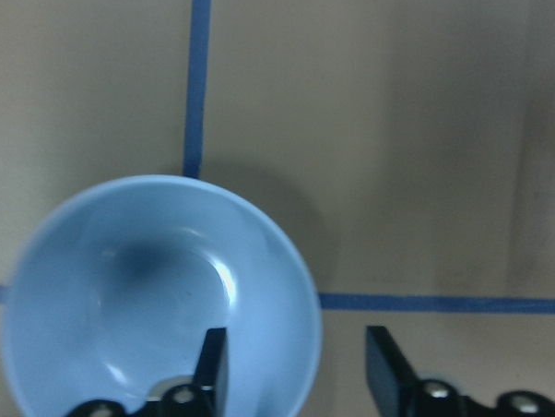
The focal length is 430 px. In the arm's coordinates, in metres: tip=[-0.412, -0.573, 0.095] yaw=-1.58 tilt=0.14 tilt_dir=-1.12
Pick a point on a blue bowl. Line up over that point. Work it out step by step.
Blue bowl: pixel (146, 262)
Going straight down, the gripper lands at: (268, 296)
Gap right in the image ≈ -0.067 m
Gap up in the image ≈ 0.018 m
Image right, in the arm's axes = (cos(yaw), sin(yaw)) = (cos(-1.58), sin(-1.58)) = (-0.009, -1.000)
Image up, in the arm's axes = (-sin(yaw), cos(yaw)) = (1.000, -0.009)
Move = gap right × image right + gap up × image up = -0.067 × (-0.009, -1.000) + 0.018 × (1.000, -0.009) = (0.019, 0.067) m
Target = tip + move = (-0.412, -0.573) + (0.019, 0.067) = (-0.393, -0.506) m
Length of the move = √(0.019² + 0.067²) = 0.070 m
Lined up already (within 0.02 m)? 0.070 ≥ 0.02, so no
